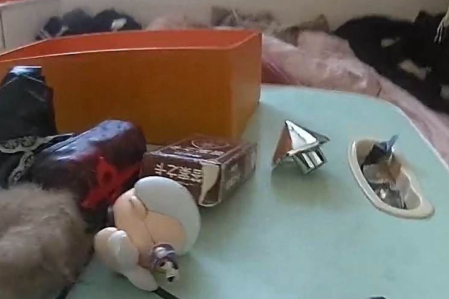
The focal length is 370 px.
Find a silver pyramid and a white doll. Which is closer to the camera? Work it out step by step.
Silver pyramid: at (299, 148), depth ≈ 19.9 cm
White doll: at (151, 226), depth ≈ 12.8 cm
Comparison: 12.8 < 19.9
Closer: white doll
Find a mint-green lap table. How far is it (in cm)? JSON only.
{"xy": [308, 275], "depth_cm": 14.2}
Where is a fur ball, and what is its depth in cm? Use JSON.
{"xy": [18, 238], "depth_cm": 12.1}
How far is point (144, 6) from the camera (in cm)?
138.5
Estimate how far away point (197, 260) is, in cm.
15.1
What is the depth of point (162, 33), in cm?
32.6
